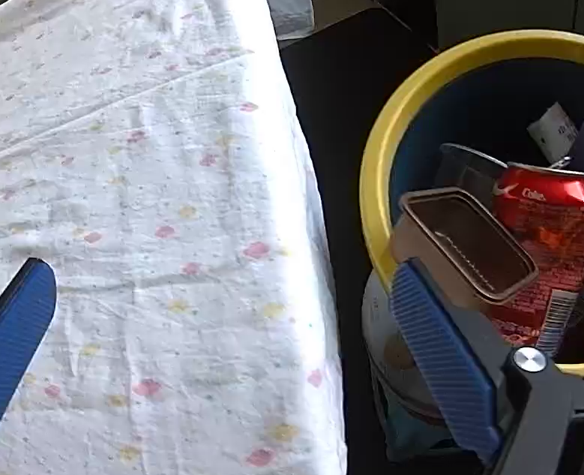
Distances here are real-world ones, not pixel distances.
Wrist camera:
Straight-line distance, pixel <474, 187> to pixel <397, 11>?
40.6 inches
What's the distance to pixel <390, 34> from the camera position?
47.7 inches
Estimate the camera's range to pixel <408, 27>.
44.8 inches
